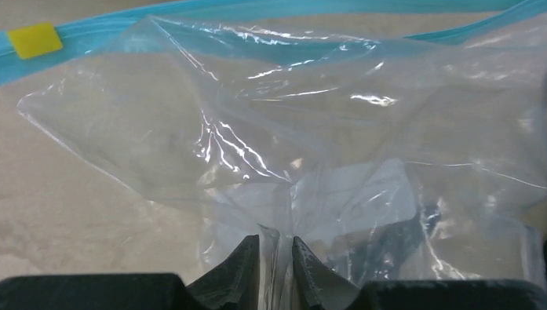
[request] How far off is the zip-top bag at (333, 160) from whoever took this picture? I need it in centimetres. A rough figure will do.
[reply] 23 cm.
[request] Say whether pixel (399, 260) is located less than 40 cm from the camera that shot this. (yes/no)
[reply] Yes.
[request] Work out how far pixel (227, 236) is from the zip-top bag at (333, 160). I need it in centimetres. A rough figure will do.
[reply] 9 cm.
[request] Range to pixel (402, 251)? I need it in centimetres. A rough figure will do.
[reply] 24 cm.
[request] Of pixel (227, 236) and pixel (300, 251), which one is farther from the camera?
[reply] Pixel (227, 236).
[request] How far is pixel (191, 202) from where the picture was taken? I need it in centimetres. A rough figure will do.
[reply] 24 cm.
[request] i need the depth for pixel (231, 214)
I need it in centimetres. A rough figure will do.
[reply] 23 cm.
